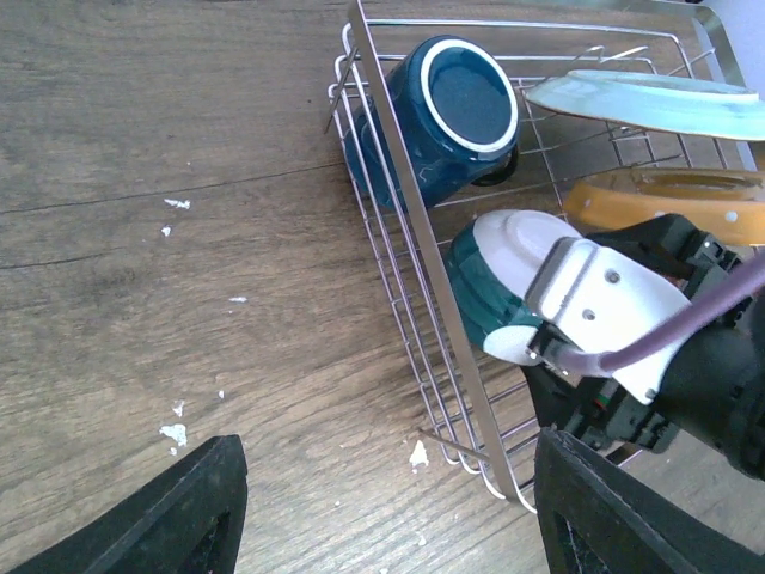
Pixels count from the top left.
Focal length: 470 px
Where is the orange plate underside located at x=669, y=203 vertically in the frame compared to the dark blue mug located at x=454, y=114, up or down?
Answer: Down
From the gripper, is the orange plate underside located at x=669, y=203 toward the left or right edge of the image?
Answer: Right
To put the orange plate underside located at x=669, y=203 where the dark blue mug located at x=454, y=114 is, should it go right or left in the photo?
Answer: Left
